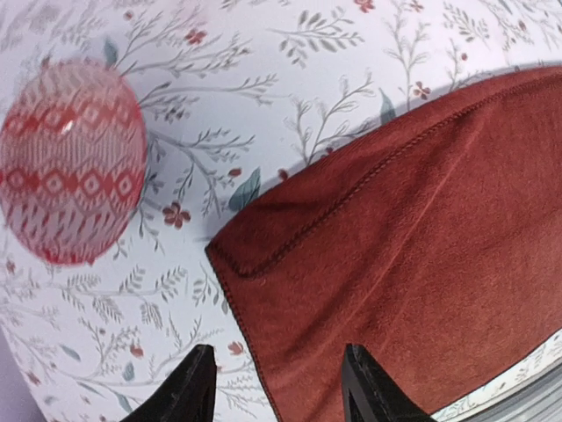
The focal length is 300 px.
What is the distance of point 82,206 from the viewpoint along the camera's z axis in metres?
0.119

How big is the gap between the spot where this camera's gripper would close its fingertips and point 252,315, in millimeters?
107

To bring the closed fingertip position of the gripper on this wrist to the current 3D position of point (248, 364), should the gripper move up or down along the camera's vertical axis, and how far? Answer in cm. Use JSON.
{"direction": "down", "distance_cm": 6.6}

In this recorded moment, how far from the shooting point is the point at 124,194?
0.423 ft

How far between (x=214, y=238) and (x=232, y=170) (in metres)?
0.046

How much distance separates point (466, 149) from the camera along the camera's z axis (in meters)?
0.188

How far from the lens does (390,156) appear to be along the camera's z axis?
7.44 inches

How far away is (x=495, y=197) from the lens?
0.194 metres

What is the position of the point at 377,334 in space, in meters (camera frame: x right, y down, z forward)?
(0.073, 0.094, 0.199)

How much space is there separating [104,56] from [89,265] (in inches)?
6.30

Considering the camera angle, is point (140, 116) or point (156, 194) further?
point (156, 194)

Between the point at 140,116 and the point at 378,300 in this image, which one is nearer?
the point at 140,116

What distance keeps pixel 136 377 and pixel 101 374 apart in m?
0.037

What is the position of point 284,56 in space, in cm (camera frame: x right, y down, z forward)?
(0.5, -10.2, 18.6)

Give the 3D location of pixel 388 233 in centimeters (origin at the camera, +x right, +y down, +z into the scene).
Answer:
(7.4, 1.8, 19.2)

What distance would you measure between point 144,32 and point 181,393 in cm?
22.6

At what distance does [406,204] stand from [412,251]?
0.110 feet

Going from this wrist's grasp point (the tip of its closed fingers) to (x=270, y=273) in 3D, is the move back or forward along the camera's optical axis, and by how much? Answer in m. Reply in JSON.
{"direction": "forward", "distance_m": 0.102}

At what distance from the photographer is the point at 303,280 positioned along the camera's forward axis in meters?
0.196

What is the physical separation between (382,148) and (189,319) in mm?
179

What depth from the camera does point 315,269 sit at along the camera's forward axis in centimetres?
19.6

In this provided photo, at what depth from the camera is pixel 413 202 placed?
0.615 feet

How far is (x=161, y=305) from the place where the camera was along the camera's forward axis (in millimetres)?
197

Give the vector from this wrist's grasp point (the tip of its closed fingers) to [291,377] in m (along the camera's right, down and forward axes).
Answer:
(0.010, 0.078, 0.109)

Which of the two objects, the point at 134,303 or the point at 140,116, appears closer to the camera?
the point at 140,116
